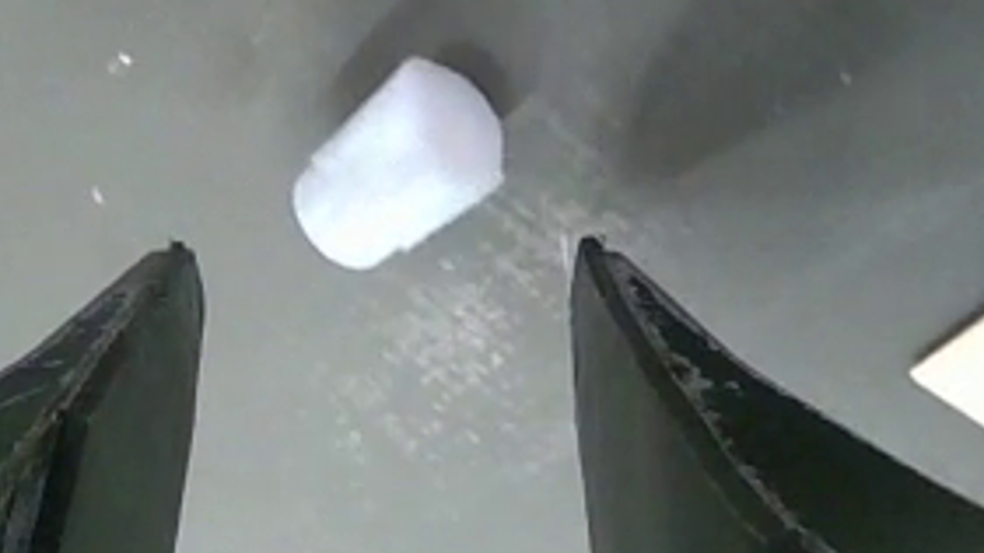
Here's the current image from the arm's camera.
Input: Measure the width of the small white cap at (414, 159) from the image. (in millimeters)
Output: approx. 16 millimetres
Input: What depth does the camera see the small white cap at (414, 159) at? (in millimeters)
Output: approx. 146 millimetres
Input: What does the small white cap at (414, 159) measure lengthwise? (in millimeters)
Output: approx. 25 millimetres
